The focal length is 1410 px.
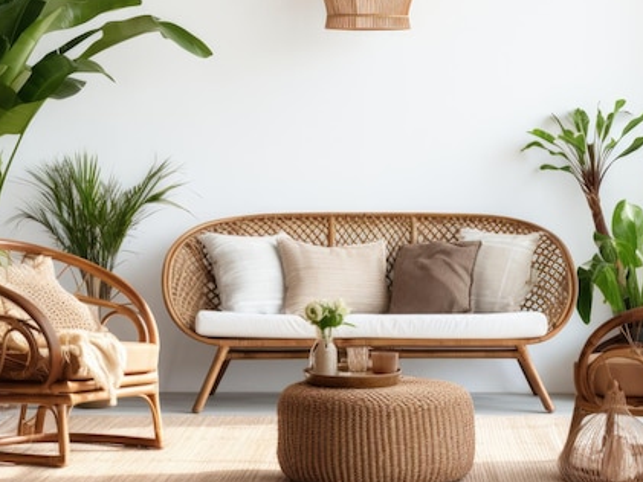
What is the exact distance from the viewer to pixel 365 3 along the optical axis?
23.0 feet

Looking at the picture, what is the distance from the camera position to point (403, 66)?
7.36 metres

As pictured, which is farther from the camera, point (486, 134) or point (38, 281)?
point (486, 134)

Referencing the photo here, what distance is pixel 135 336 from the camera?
7.42m

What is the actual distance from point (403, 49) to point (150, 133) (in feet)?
4.56

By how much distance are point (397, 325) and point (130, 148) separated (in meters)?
1.81

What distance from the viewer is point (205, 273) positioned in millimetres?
7123

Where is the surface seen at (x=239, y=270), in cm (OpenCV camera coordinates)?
(-40, 14, 690)

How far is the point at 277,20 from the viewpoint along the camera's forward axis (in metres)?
7.34

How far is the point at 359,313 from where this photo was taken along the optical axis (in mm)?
6866

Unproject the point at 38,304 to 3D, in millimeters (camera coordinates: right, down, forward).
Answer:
(-1095, 245, 5519)

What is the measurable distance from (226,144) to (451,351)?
166 cm

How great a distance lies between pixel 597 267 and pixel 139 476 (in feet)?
8.71

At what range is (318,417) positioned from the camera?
4663 mm

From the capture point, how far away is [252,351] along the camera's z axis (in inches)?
265

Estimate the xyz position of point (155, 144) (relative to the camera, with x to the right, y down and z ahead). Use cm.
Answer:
(-86, -50, 736)

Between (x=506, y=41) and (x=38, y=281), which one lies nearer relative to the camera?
(x=38, y=281)

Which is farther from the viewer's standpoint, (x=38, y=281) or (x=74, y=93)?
(x=74, y=93)

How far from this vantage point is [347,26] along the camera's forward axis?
7.01 meters

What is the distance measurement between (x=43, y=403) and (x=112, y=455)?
1.50 feet

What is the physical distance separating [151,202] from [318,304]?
2.29 metres
